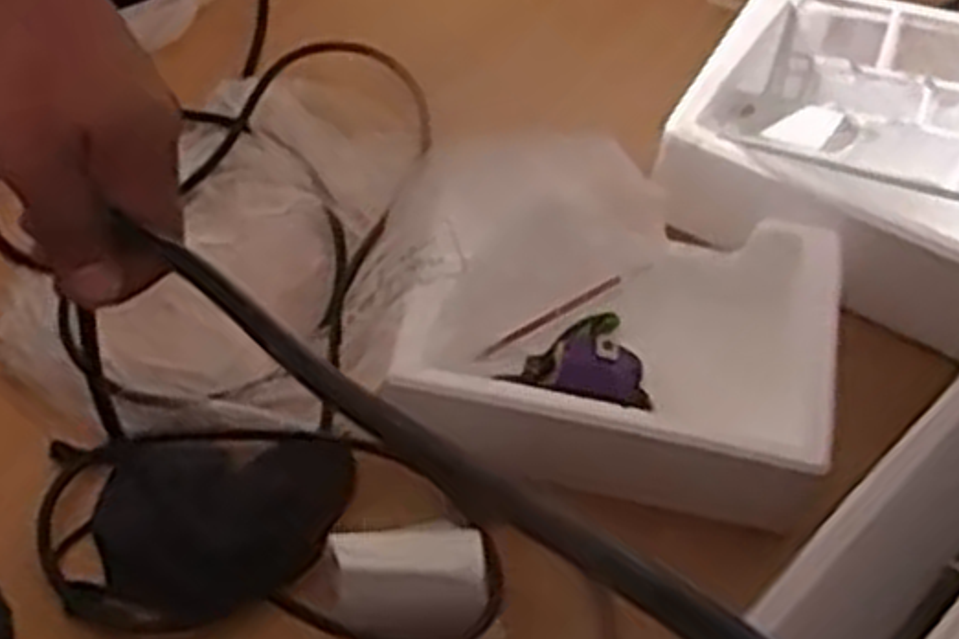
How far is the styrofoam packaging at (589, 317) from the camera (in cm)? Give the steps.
Edge pixels: (364, 272), (830, 462)
Actual size ≈ 41.4 cm
Size in the image = √((830 − 364)² + (462 − 272)²) = 503 px
Focal length ≈ 1370 px
Depth = focal length × actual size / size in the image = 1370 × 41.4 / 503 = 112.8 cm
